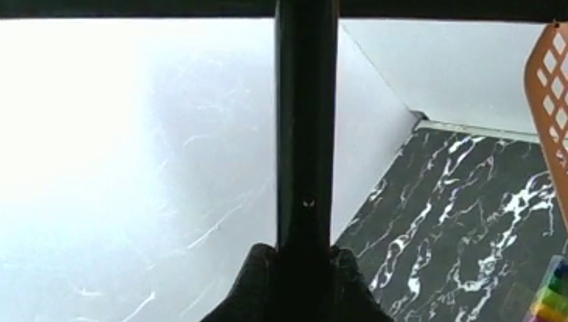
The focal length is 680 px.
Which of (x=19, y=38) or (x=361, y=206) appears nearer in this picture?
(x=19, y=38)

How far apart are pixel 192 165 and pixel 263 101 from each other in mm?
131

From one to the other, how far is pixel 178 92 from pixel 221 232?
19.6 centimetres

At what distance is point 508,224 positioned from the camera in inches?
29.97

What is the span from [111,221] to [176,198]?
0.087 m

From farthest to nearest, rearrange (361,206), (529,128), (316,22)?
(361,206) → (529,128) → (316,22)

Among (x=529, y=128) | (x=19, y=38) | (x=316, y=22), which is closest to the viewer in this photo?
(x=316, y=22)

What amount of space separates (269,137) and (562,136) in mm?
488

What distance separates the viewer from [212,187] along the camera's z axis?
90.3 centimetres

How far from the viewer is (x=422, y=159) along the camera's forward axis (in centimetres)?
94.5

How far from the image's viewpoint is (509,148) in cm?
84.4

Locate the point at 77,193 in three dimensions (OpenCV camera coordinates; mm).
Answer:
(-240, 39, 814)

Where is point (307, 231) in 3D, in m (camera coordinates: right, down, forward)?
(0.004, 0.012, 0.119)

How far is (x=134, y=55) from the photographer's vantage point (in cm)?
82.9

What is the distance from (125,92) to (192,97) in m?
0.085

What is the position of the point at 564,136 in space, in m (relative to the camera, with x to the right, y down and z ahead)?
(0.219, -0.019, 0.511)

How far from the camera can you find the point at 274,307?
0.108 m

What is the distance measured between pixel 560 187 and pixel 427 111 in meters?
0.517

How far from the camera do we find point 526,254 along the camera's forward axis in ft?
2.349

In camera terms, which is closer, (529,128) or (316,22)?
(316,22)

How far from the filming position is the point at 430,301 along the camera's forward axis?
2.492 ft

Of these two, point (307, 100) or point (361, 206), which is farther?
point (361, 206)

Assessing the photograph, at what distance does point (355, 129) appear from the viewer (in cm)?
101.2
